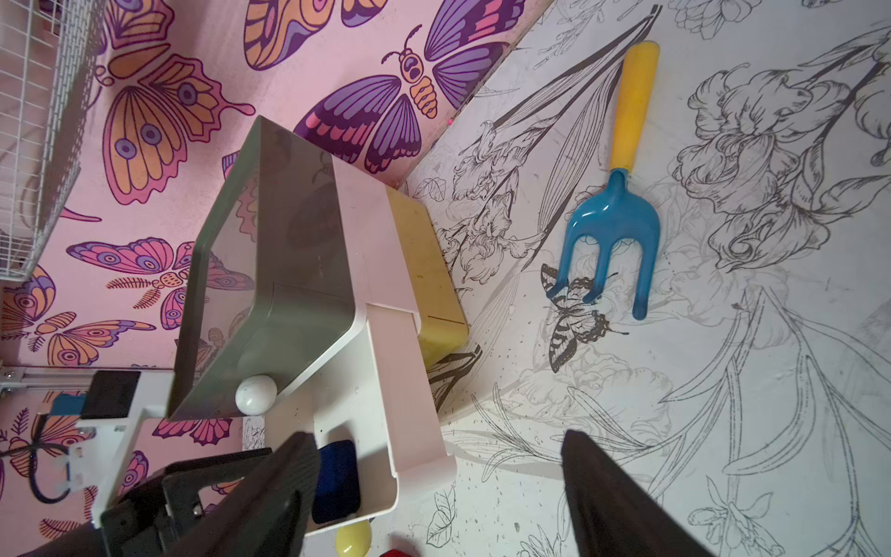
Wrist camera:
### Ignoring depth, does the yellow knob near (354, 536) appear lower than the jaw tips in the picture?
yes

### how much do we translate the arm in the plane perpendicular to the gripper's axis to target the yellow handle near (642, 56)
right by 16.6 centimeters; up by 12.1 centimeters

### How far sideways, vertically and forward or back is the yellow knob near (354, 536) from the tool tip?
left by 6.6 centimeters; down by 19.2 centimeters; forward by 6.9 centimeters

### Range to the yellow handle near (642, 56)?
25.7 centimeters

